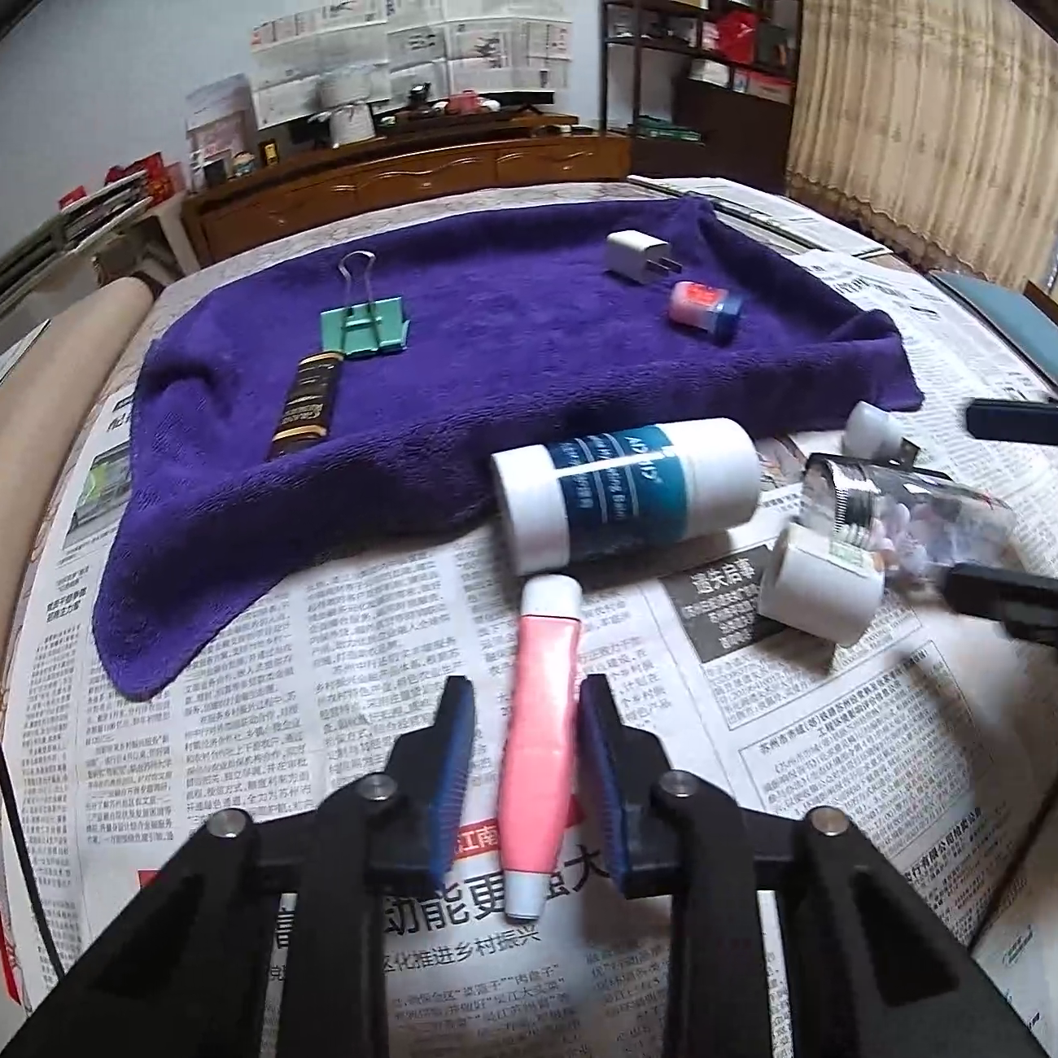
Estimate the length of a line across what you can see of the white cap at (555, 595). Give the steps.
Physical span ≈ 1.6 cm
Opposite edges: (522, 593), (581, 598)
Span in pixels = √((581 − 522)² + (598 − 593)²) = 59 px
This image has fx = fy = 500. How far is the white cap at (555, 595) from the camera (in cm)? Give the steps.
Distance = focal length × physical span ÷ span in pixels = 500 × 1.6 ÷ 59 = 13.6 cm
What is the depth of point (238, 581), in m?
0.144
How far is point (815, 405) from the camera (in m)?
0.176
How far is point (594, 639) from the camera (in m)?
0.138
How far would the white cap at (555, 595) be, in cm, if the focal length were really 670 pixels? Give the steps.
Distance = focal length × physical span ÷ span in pixels = 670 × 1.6 ÷ 59 = 18.2 cm
